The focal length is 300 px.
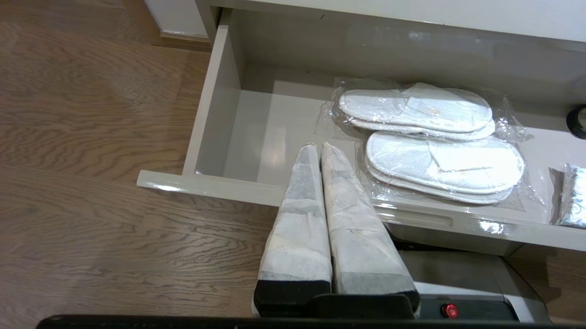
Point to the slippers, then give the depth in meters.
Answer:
(439, 145), 0.529 meters

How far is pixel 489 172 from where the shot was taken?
0.512m

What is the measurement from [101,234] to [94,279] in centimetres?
13.1

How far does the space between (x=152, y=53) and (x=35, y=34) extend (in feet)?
1.486

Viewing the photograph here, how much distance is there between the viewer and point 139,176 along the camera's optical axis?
34.1cm

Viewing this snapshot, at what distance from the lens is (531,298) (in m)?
0.641

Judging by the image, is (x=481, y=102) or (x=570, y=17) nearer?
(x=570, y=17)

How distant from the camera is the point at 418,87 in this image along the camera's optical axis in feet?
1.829

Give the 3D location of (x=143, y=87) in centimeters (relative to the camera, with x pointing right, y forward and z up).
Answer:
(-53.3, 105.0, 28.6)

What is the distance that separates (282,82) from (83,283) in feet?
2.738

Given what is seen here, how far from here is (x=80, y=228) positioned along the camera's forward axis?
916mm

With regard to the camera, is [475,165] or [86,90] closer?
[475,165]

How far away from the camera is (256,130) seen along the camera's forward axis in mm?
581

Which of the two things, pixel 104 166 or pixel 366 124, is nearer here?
pixel 366 124

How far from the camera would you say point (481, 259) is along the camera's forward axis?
65.0cm

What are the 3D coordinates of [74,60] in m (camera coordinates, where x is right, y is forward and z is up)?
(-0.801, 1.080, 0.397)

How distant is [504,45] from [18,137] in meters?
1.356

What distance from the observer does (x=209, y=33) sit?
18.52 inches
